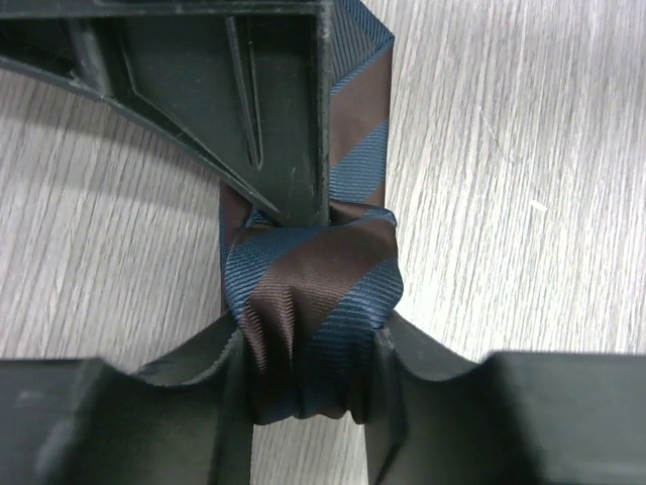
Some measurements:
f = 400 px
What distance is the desk at x=525, y=202 from the camera at in mm? A rough figure will do. -> About 176mm
Which one is more in the foreground, point x=214, y=100 or point x=66, y=101? -> Point x=214, y=100
Which of point x=100, y=231 and point x=585, y=315 is at the front, depth-wise? -> Point x=100, y=231
is the camera less than 70mm away from point x=599, y=243 -> No
Distance between point x=66, y=101 and point x=599, y=243 please
(in mm) A rough figure will do. -> About 235mm
From the camera's point of view, is point x=619, y=287 or point x=70, y=420 farther away? -> Point x=619, y=287
Distance, the desk at x=525, y=202 to point x=70, y=420 in mm? A rough figure will do. -> About 185mm
